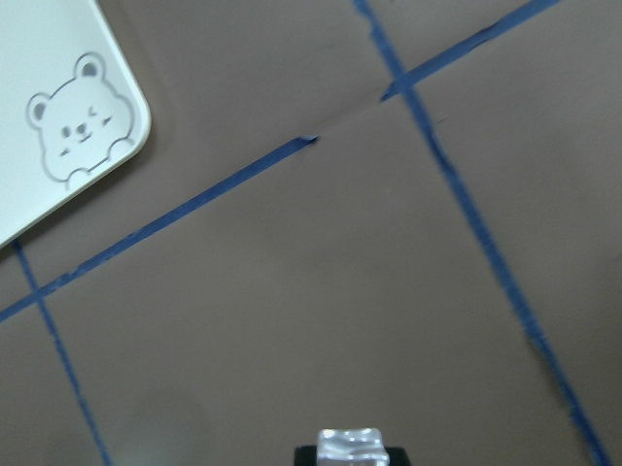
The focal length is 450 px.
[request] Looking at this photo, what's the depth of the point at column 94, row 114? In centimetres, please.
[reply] 40.4
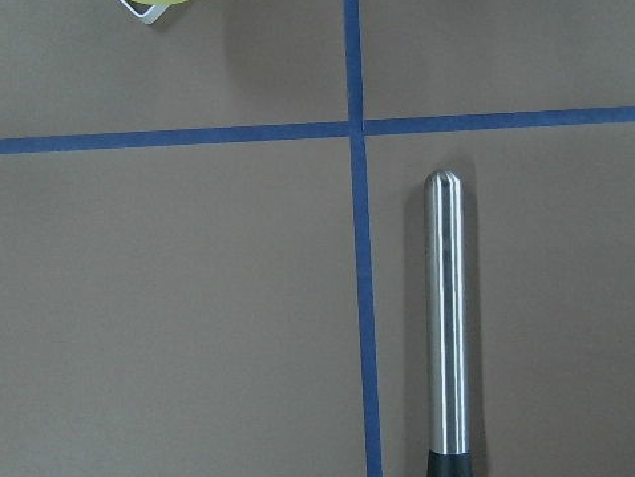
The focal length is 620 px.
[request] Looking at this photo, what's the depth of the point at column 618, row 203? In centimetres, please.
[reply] 38.7
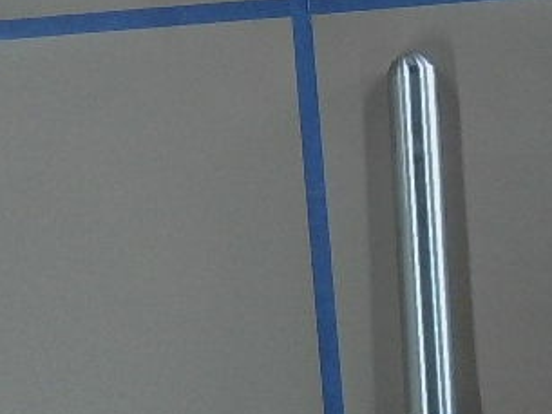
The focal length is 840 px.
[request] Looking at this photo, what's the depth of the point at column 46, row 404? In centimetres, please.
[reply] 42.4
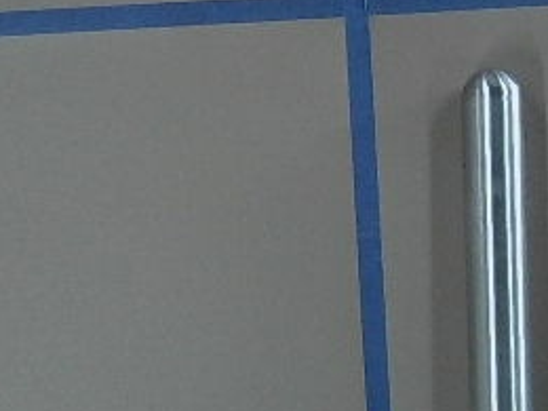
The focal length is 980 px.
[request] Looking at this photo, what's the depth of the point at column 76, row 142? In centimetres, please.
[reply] 40.0
